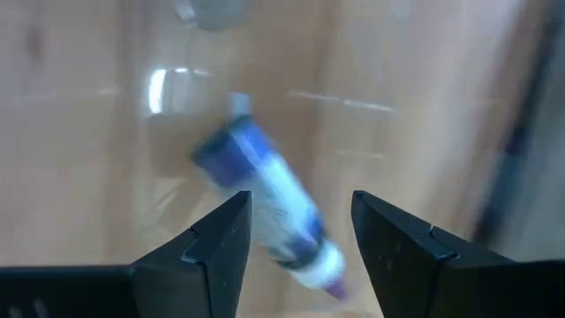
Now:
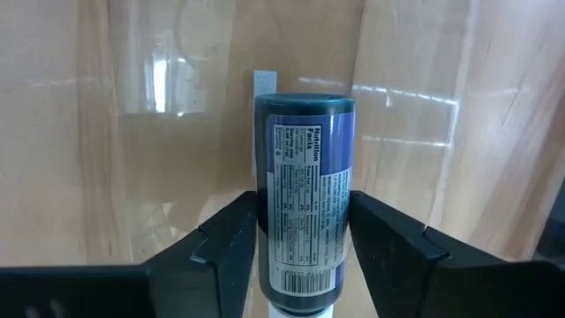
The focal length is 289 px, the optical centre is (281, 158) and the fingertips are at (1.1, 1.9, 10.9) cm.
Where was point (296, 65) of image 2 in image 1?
[272, 87]
